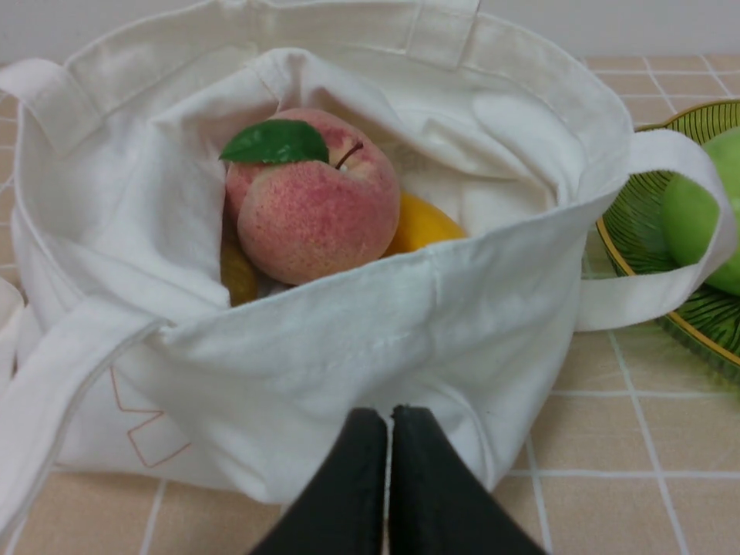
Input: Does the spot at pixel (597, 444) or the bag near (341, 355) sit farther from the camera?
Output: The spot at pixel (597, 444)
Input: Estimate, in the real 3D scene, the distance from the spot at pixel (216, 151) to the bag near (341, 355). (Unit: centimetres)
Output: 14.2 cm
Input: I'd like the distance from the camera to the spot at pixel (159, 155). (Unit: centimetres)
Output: 27.1 cm
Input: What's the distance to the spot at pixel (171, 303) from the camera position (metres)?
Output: 0.217 m
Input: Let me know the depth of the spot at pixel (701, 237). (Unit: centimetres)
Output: 30.5 cm
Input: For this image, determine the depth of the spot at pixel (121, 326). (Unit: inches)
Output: 6.9 in
